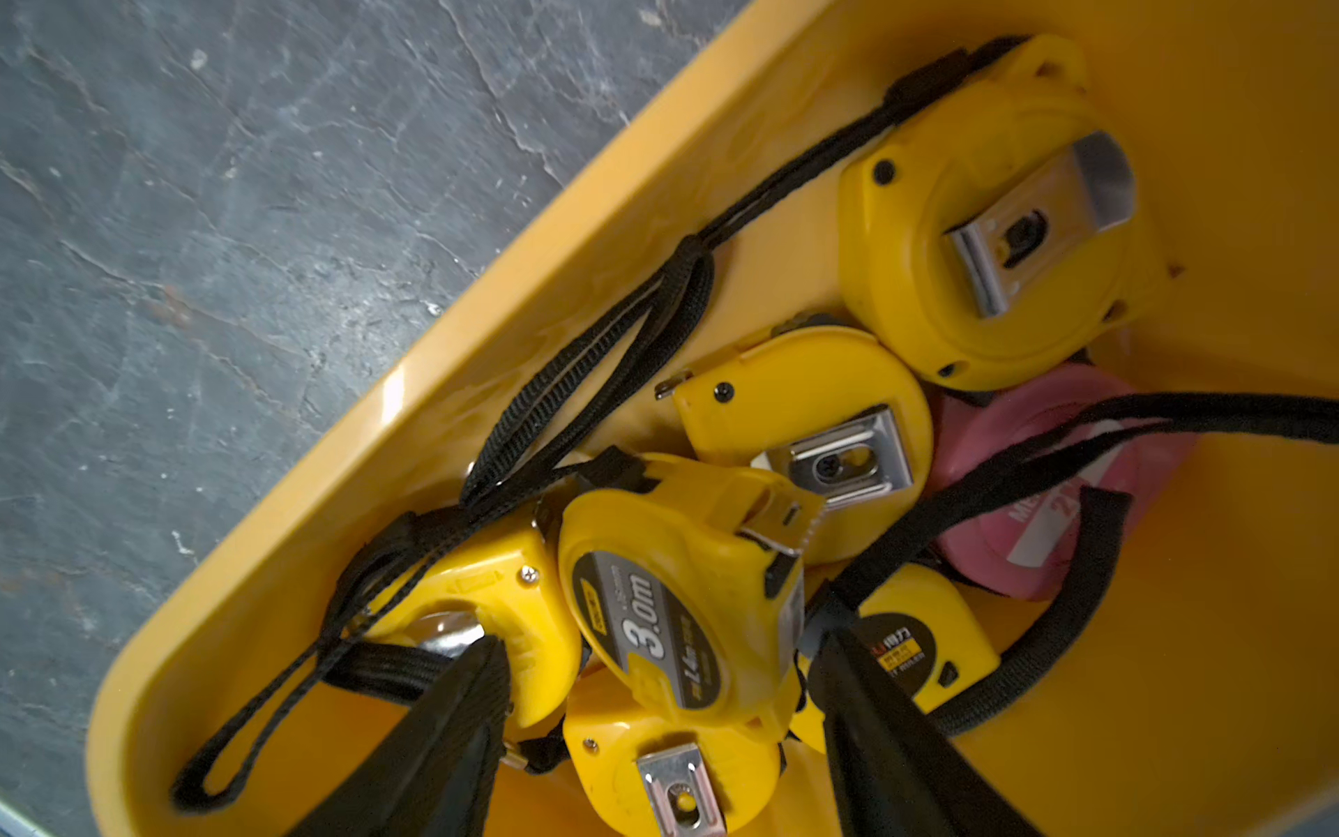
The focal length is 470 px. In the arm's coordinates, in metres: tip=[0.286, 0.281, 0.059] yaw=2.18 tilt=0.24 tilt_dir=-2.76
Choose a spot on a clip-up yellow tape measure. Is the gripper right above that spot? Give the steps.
Clip-up yellow tape measure: pixel (681, 550)
Where the gripper would land: (661, 660)
Offset right in the image ~ 0.003 m
Offset up in the image ~ 0.026 m
Image right, in the arm's axes = (cos(yaw), sin(yaw)) = (cos(2.18), sin(2.18)) = (-0.572, 0.820)
Image up, in the arm's axes = (-sin(yaw), cos(yaw)) = (-0.820, -0.572)
Move = offset right * image right + offset up * image up = 0.003 * (-0.572, 0.820) + 0.026 * (-0.820, -0.572) = (-0.023, -0.012) m
Target = tip + move = (0.286, 0.281) + (-0.023, -0.012) = (0.263, 0.269) m
Distance to move = sqrt((-0.023)**2 + (-0.012)**2) = 0.026 m
Lined up (within 0.02 m)? 0.026 >= 0.02, so no
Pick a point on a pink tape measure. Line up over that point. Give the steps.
Pink tape measure: pixel (1011, 550)
Where the gripper would land: (661, 660)
Offset right in the image ~ 0.090 m
Offset up in the image ~ 0.012 m
Image right, in the arm's axes = (cos(yaw), sin(yaw)) = (cos(2.18), sin(2.18)) = (-0.572, 0.820)
Image up, in the arm's axes = (-sin(yaw), cos(yaw)) = (-0.820, -0.572)
Move = offset right * image right + offset up * image up = 0.090 * (-0.572, 0.820) + 0.012 * (-0.820, -0.572) = (-0.061, 0.067) m
Target = tip + move = (0.286, 0.281) + (-0.061, 0.067) = (0.225, 0.348) m
Distance to move = sqrt((-0.061)**2 + 0.067**2) = 0.091 m
Lined up to begin with (within 0.02 m)? 0.091 >= 0.02, so no
